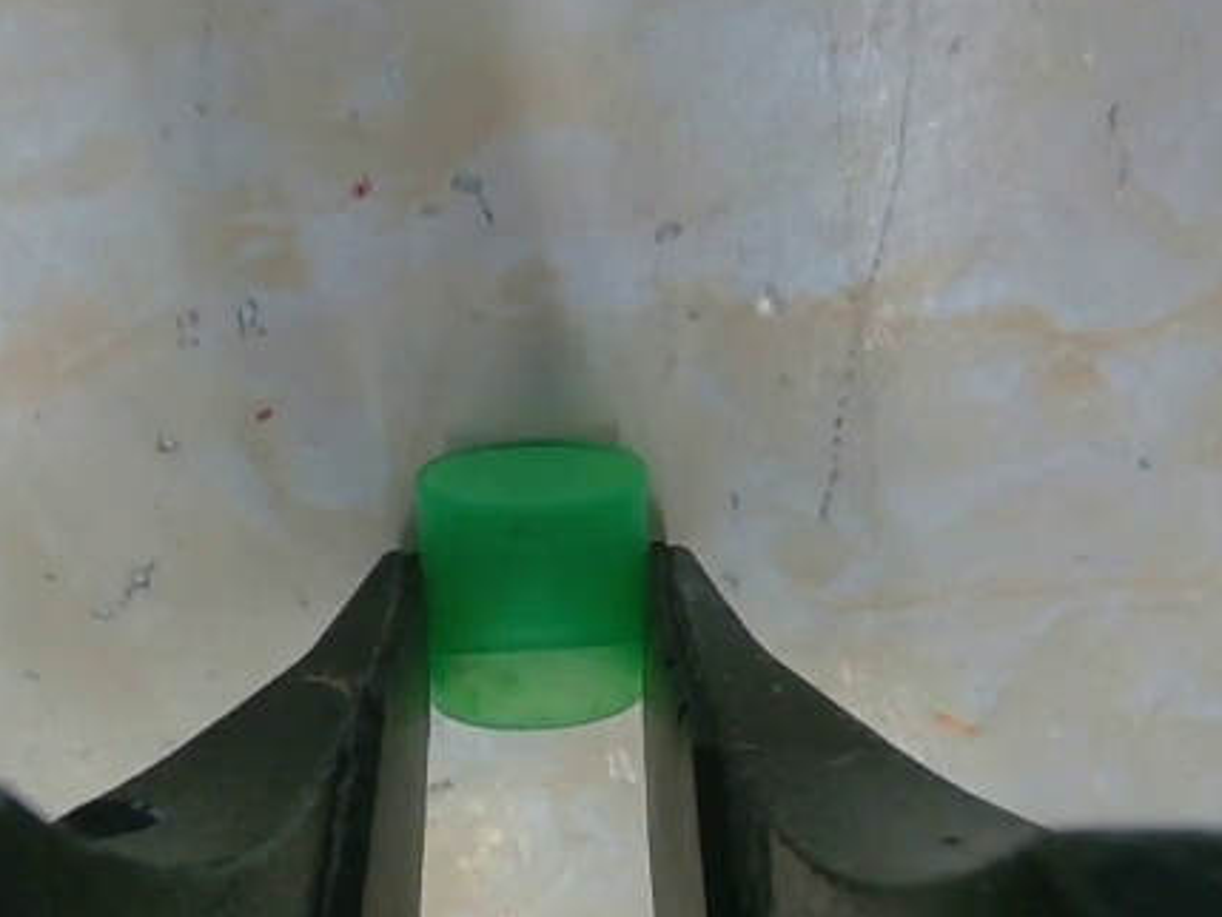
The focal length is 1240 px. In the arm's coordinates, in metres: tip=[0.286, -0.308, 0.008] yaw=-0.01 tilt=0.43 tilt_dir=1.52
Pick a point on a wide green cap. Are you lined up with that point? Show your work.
Wide green cap: at (531, 505)
Where the gripper would land: (538, 578)
Error right in the picture ≈ -0.001 m
Error up in the picture ≈ 0.016 m
Picture right, in the arm's axes = (cos(yaw), sin(yaw)) = (cos(-0.01), sin(-0.01)) = (1.000, -0.010)
Picture up, in the arm's axes = (-sin(yaw), cos(yaw)) = (0.010, 1.000)
Move = error right · picture right + error up · picture up = -0.001 · (1.000, -0.010) + 0.016 · (0.010, 1.000) = (-0.001, 0.016) m
New position = tip + move = (0.286, -0.308) + (-0.001, 0.016) = (0.285, -0.292) m
Length of the move = √((-0.001)² + 0.016²) = 0.016 m
Lined up (within 0.02 m)? 0.016 < 0.02, so yes
